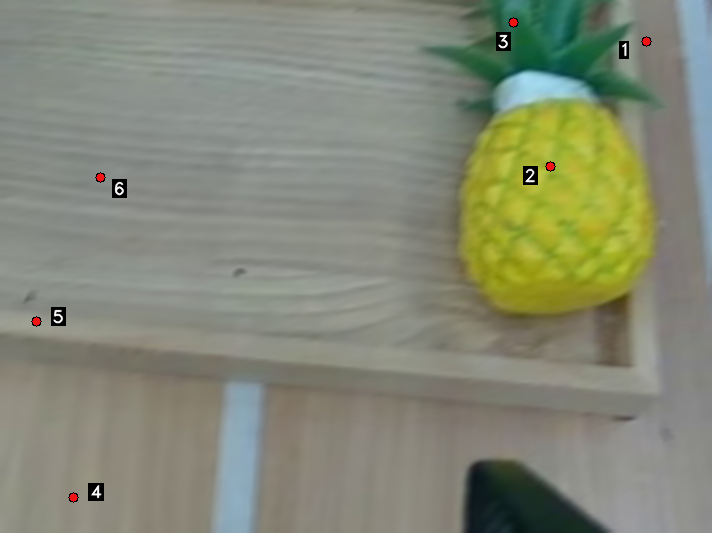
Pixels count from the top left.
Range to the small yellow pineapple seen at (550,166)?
Its depth is about 12.0 inches.

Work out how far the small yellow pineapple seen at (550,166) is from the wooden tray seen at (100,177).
Somewhere around 6.0 inches.

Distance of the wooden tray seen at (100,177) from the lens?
The camera is 13.8 inches from the wooden tray seen at (100,177).

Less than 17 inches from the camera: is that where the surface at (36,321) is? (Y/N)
Y

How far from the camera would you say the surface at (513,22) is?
Estimated at 12.6 inches.

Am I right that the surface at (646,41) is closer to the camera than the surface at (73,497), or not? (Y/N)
N

